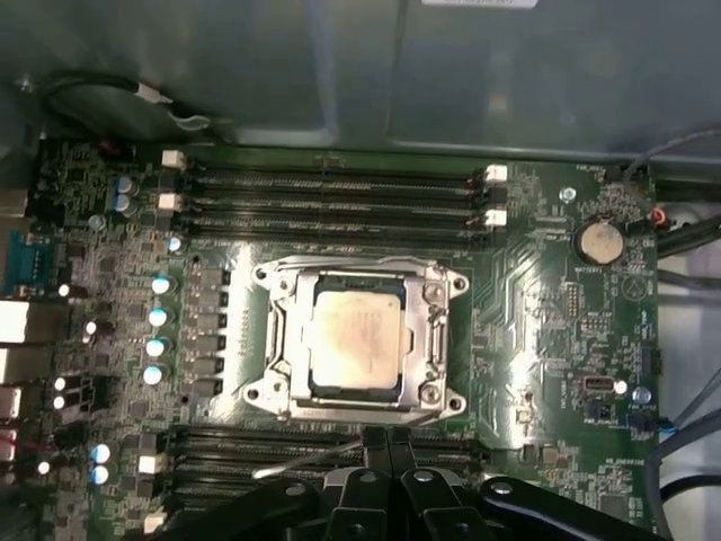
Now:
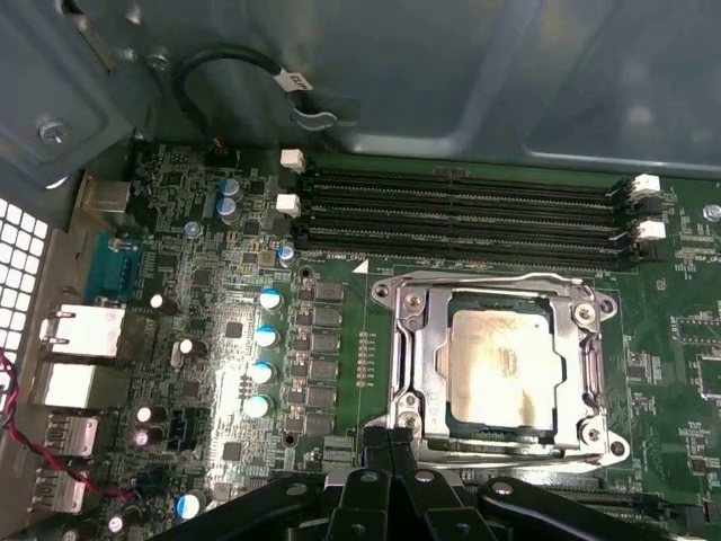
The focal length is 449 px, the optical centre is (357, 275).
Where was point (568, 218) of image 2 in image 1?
[431, 203]
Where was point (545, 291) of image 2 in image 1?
[403, 272]
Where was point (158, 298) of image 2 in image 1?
[65, 287]
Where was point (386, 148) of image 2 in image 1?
[268, 139]
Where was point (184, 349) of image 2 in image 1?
[89, 330]
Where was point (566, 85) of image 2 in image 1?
[396, 95]
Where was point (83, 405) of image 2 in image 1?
[2, 380]
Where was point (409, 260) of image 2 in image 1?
[286, 245]
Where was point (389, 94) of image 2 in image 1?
[247, 101]
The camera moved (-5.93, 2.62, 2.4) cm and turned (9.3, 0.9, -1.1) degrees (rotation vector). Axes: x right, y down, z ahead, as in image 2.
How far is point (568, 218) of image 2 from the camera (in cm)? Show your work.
Same point in image 1: (431, 203)
Lens distortion: small
Corrected for the turn = (431, 203) rotated by (-9.3, -0.9, 1.1) degrees = (424, 278)
Disparity in x = 424 - 568 = -144 px
Pixels from centre = 424 - 357 = 67 px
Depth = (focal length × move right - pixels from centre × move ahead) / disparity = (449 × (-5.93) - 67 × 2.4) / (-144) = (-2662.57 - 160.8) / (-144) = -2823.37 / (-144) = 19.6 cm
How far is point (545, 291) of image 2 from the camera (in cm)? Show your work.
Same point in image 1: (403, 272)
Lens distortion: small
Corrected for the turn = (403, 272) rotated by (-9.3, -0.9, 1.1) degrees = (396, 346)
Disparity in x = 396 - 545 = -149 px
Pixels from centre = 396 - 357 = 39 px
Depth = (focal length × move right - pixels from centre × move ahead) / disparity = (449 × (-5.93) - 39 × 2.4) / (-149) = (-2662.57 - 93.6) / (-149) = -2756.17 / (-149) = 18.5 cm
